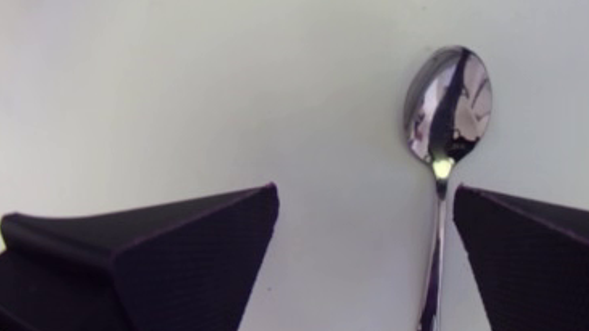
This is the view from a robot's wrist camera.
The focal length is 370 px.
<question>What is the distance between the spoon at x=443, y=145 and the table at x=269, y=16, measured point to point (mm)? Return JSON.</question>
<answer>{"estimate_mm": 70}</answer>
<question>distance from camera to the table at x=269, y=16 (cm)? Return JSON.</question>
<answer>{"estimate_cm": 11.2}</answer>
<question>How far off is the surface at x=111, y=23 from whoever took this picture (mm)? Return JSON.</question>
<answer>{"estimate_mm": 124}</answer>
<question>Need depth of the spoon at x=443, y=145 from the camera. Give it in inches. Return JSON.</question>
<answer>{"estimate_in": 4.3}</answer>
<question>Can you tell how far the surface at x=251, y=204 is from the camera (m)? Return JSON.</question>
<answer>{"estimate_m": 0.094}</answer>
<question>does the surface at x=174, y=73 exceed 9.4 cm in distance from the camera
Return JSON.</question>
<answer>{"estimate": true}</answer>
